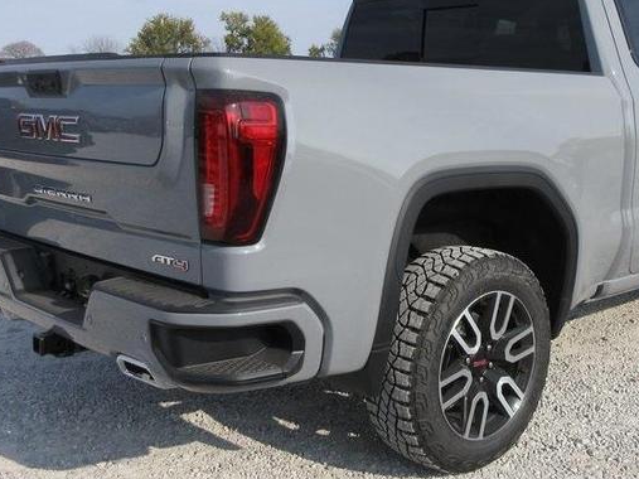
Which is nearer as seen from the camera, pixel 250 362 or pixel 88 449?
pixel 250 362

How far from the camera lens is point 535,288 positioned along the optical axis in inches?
121

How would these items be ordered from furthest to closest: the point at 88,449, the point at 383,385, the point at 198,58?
the point at 88,449
the point at 383,385
the point at 198,58

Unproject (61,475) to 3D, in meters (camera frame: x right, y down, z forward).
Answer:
(-0.93, 0.86, 3.19)

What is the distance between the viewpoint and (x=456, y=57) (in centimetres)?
401

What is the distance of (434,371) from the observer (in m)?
2.78

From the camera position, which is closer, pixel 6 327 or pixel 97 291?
pixel 97 291

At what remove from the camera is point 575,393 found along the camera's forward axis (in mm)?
3738

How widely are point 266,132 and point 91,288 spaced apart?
93cm

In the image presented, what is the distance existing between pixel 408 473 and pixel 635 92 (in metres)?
1.84

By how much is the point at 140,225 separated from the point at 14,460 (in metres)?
1.25

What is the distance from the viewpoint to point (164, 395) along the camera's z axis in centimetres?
388

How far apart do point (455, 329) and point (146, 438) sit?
4.51 ft

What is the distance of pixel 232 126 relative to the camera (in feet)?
7.56

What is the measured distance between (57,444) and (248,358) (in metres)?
1.33

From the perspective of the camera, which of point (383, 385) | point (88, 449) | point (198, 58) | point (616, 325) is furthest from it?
point (616, 325)

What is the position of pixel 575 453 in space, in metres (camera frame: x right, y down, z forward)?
(0.98, 0.82, 3.17)

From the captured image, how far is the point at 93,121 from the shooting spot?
275 centimetres

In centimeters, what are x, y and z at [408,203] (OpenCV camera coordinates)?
(28, -11, 266)

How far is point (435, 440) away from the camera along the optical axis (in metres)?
2.84

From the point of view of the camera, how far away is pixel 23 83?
317 centimetres

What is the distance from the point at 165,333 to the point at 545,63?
211 cm
